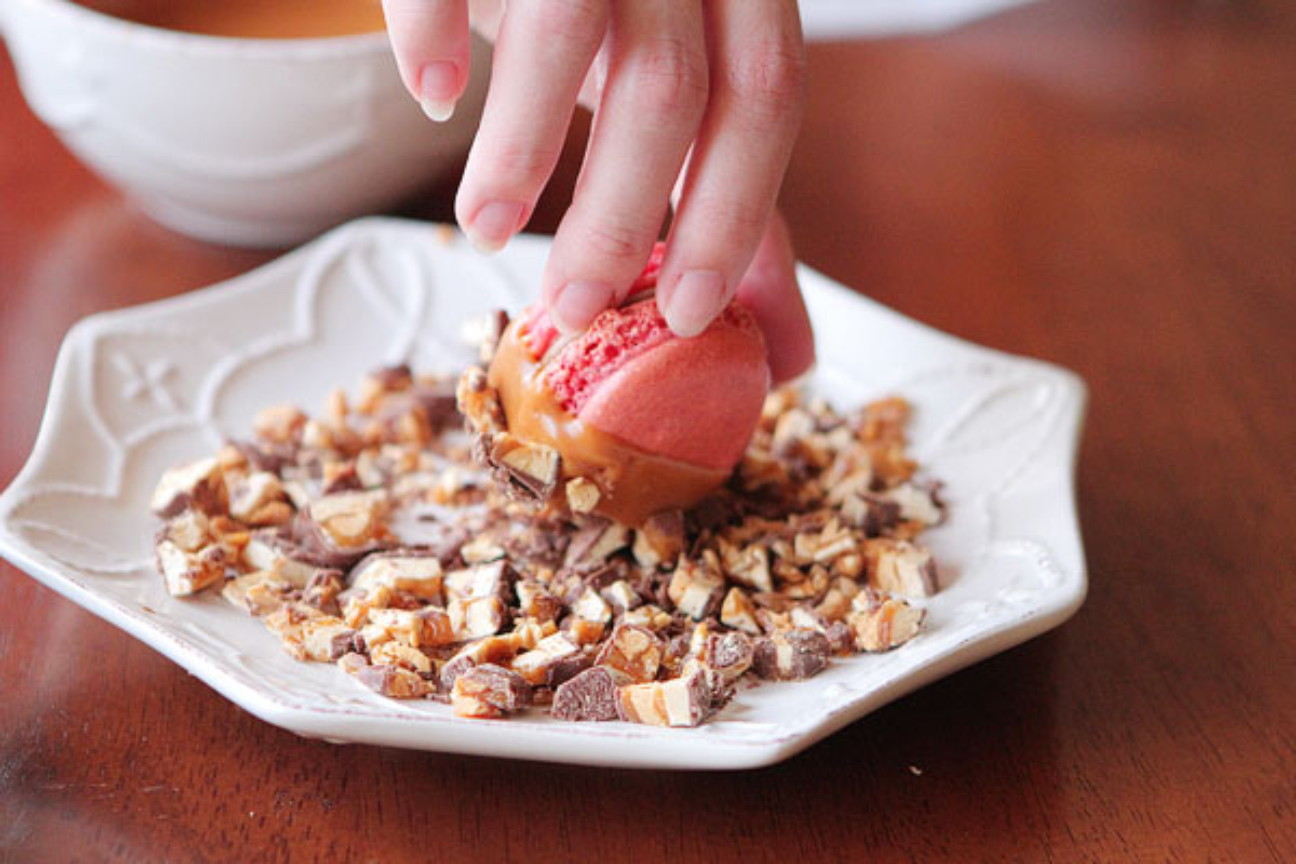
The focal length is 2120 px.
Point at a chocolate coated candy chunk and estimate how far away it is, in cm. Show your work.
Position in the image: (791, 655)
Edge pixels: (752, 664), (830, 649)
Size in pixels = √((830 - 752)² + (664 - 649)²) = 79 px
Physical size ≈ 1.2 cm
Depth = focal length × physical size / size in pixels = 2120 × 1.2 / 79 = 32.2 cm
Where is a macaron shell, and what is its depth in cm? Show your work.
Position in the image: (687, 398)
Edge pixels: (584, 422), (767, 376)
Size in pixels = √((767 - 584)² + (422 - 376)²) = 189 px
Physical size ≈ 3.1 cm
Depth = focal length × physical size / size in pixels = 2120 × 3.1 / 189 = 34.8 cm
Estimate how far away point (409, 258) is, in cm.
45.0
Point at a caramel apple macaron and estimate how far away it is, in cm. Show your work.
Position in the image: (621, 407)
Edge pixels: (469, 424), (767, 389)
Size in pixels = √((767 - 469)² + (424 - 389)²) = 300 px
Physical size ≈ 5.0 cm
Depth = focal length × physical size / size in pixels = 2120 × 5.0 / 300 = 35.3 cm
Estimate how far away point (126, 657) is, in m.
0.348
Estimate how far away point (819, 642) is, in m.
0.332
